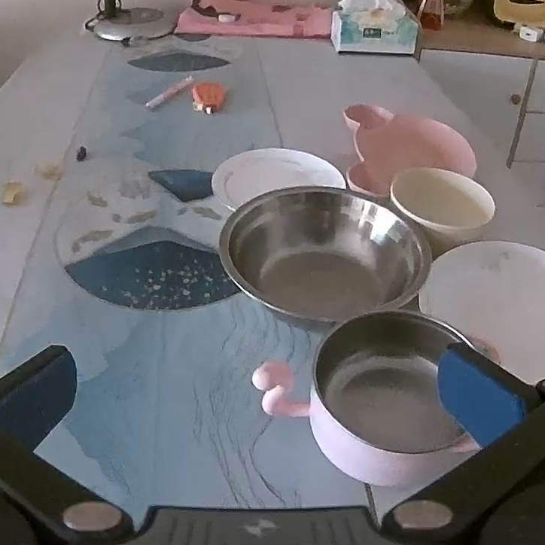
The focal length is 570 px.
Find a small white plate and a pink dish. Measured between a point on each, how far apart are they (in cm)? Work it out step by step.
Small white plate: at (262, 171), depth ≈ 71.9 cm
Pink dish: at (412, 140), depth ≈ 77.5 cm
Gap across the image ≈ 22.0 cm
Depth gap = 77.5 − 71.9 = 5.6 cm
Straight-line distance = √(gap across the image² + depth gap²) = √(22.0² + 5.6²) = 22.7 cm
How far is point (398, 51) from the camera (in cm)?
110.1
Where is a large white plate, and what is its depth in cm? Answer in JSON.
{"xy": [513, 296], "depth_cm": 53.5}
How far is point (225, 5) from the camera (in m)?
1.314
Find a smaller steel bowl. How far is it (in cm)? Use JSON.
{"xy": [312, 252], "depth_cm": 58.5}
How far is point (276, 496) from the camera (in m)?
0.364
